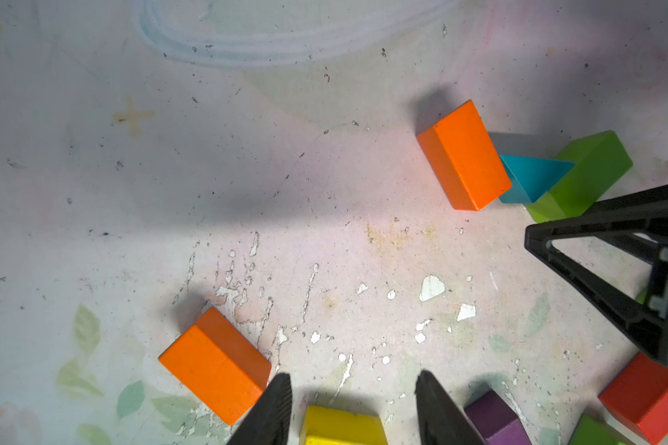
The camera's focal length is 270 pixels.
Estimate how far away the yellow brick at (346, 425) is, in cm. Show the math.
Real size: about 6.0 cm
Endpoints: (302, 425), (382, 425)
Apparent size = 382 - 302 = 80 px
Distance = focal length * real size / apparent size = 270 * 6.0 / 80 = 20.2 cm
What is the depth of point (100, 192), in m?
0.17
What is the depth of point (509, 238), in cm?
20.8
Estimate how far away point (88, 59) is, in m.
0.16
